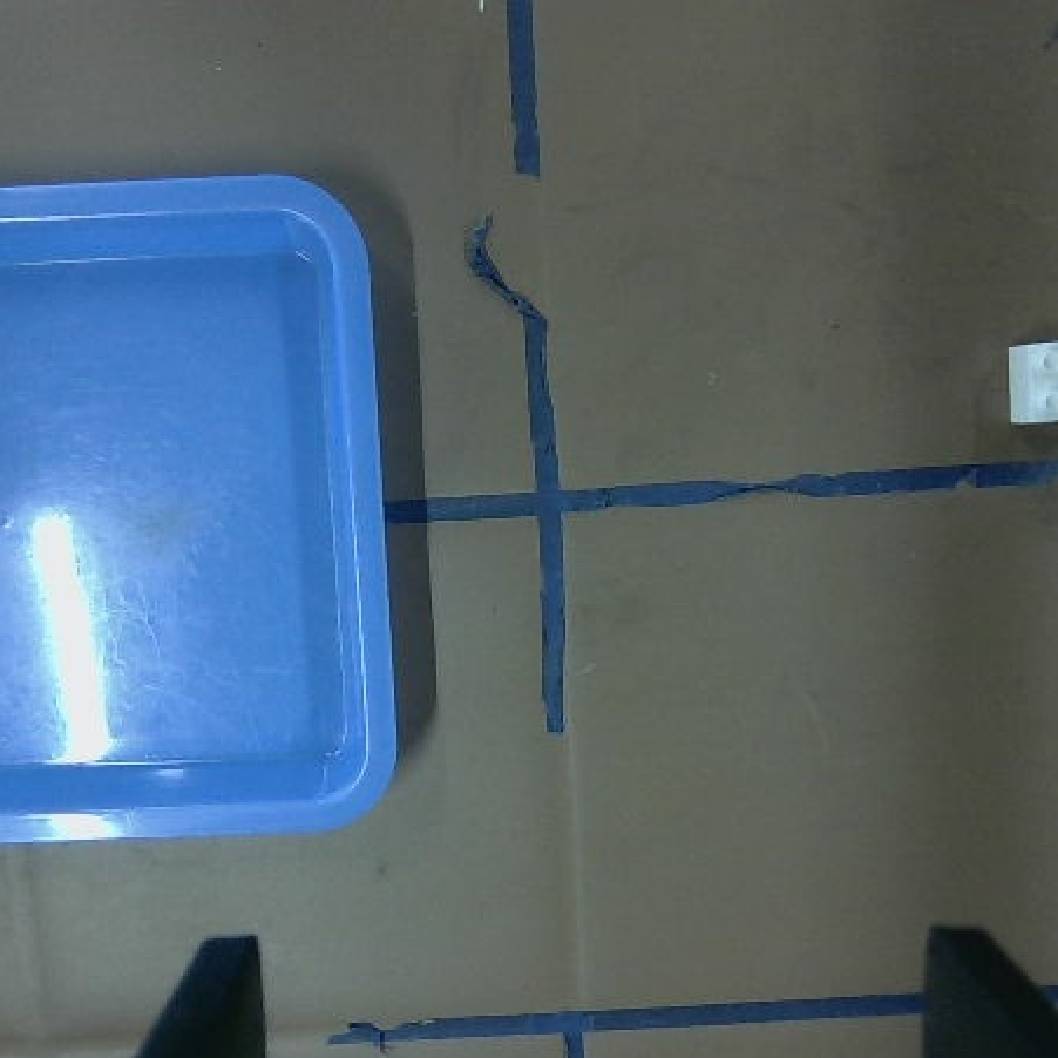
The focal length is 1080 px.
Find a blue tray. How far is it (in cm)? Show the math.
Pixel: (71, 568)
Edge pixels: (50, 187), (75, 838)
Size in the image = √((75 − 50)² + (838 − 187)²) = 651 px
True size ≈ 26.5 cm
Depth = focal length × true size ÷ size in the image = 1080 × 26.5 ÷ 651 = 44.0 cm
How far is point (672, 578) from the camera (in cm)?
46.8
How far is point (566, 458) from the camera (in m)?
0.460
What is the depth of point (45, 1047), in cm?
50.2
